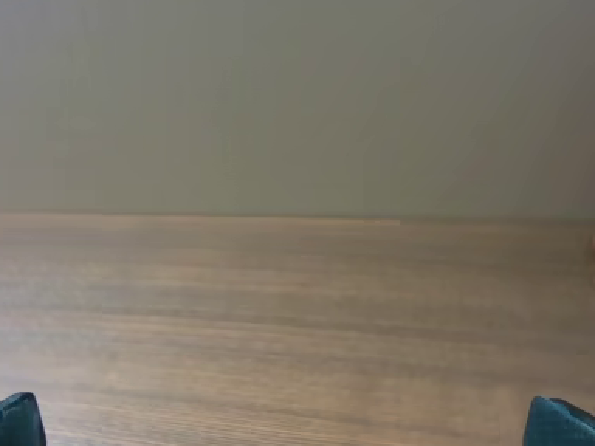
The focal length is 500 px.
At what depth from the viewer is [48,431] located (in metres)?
0.34

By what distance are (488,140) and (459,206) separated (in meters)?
0.09

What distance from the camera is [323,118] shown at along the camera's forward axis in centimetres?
58.8

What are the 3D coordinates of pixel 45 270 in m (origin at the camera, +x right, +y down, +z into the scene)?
(-0.282, 0.053, 0.560)

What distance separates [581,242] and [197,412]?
17.13 inches

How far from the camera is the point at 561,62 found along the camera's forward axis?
51.5cm

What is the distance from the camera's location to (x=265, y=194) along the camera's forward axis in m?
0.65

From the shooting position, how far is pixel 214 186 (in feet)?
2.15

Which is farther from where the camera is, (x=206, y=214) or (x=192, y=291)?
(x=206, y=214)

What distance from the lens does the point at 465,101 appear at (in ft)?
1.81

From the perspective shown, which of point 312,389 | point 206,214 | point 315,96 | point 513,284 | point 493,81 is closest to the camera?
point 312,389

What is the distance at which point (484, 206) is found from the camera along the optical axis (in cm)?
59.8

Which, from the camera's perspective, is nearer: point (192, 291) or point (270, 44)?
point (192, 291)

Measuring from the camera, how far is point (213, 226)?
2.086 feet

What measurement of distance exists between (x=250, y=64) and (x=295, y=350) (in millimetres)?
336

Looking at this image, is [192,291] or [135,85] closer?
[192,291]

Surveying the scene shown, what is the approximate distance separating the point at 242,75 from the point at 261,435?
15.95 inches

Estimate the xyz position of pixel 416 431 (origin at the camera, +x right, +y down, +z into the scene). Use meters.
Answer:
(0.077, 0.135, 0.320)

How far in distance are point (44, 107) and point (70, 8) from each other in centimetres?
13.6

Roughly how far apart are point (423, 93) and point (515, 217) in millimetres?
186

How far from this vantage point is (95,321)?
46.1cm

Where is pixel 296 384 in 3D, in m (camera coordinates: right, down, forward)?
(0.000, 0.120, 0.368)

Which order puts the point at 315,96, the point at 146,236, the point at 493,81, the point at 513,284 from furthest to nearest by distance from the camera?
the point at 146,236 → the point at 315,96 → the point at 493,81 → the point at 513,284
